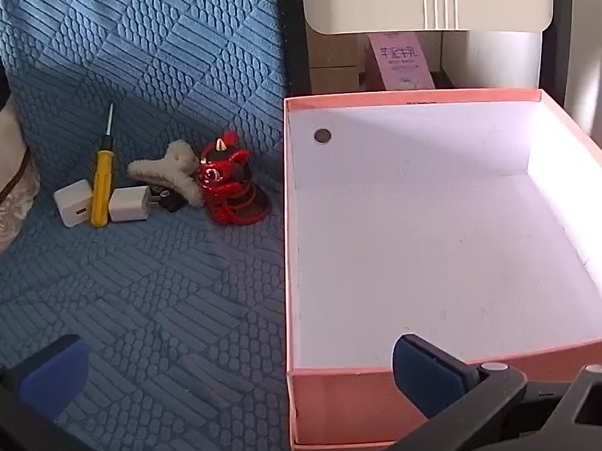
1. Verify: width of the glossy red-and-black figurine @ <234, 200> > 2 cm? (Y/N)
Y
2. How far does the glossy red-and-black figurine @ <234, 200> extend at its longest?
about 8.6 cm
3. Estimate the true distance between the white charger cube @ <74, 197> and the glossy red-and-black figurine @ <234, 200>.
about 18.5 cm
4. Which is the more distant of the white charger cube @ <74, 197> and the pink box @ <466, 220>?
the white charger cube
